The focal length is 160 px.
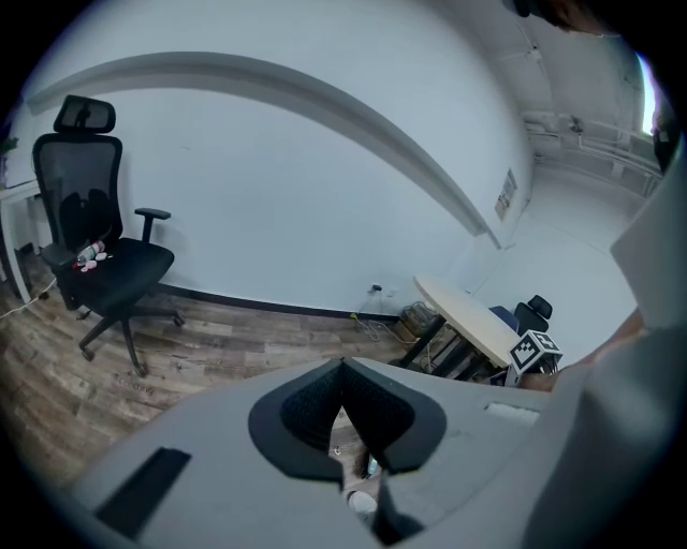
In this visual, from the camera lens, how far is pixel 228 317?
98.6cm

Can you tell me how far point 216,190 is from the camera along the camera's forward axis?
2.311 feet

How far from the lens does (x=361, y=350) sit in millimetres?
1262

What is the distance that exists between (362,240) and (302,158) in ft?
2.206

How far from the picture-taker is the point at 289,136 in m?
0.688

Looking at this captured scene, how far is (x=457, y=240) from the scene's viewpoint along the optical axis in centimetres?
152.3

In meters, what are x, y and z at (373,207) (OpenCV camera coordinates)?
(0.209, -0.474, 1.059)

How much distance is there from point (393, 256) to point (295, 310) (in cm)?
94.2

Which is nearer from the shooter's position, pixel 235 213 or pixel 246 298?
pixel 235 213

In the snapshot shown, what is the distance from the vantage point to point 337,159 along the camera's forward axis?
2.717 feet

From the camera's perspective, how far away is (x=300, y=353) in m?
1.014

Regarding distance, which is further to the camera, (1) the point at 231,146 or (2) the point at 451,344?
(2) the point at 451,344

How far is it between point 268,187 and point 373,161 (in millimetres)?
650

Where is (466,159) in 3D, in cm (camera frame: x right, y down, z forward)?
(97.1, -92.1, 92.5)

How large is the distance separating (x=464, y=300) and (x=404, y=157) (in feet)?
3.401

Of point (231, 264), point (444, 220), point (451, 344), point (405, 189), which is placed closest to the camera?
point (231, 264)

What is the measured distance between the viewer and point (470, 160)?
939 millimetres

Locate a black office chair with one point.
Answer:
[102, 257]
